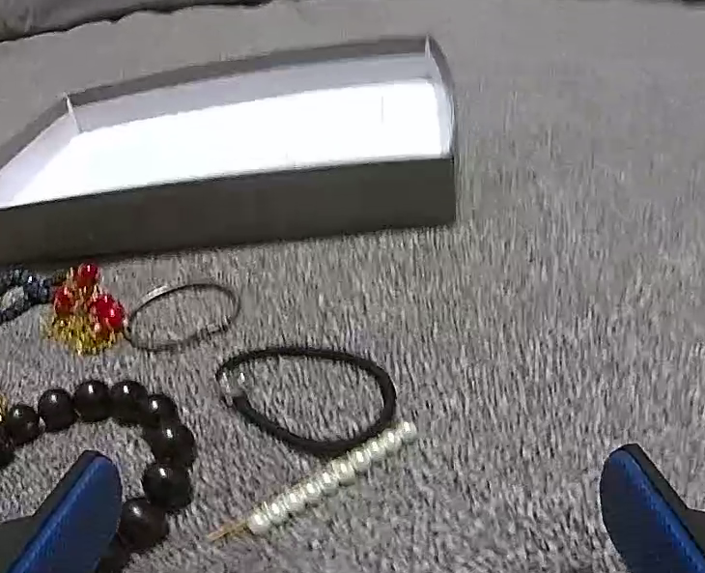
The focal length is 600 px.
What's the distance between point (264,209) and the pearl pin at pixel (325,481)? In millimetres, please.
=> Around 138 mm
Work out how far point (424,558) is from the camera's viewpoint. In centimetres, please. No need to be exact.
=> Around 14 cm
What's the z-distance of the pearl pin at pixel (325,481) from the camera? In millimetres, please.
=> Around 158 mm
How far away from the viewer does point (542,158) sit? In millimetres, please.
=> Around 300 mm
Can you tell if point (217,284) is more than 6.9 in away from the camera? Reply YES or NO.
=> YES
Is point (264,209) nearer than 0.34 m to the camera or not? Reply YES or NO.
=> YES
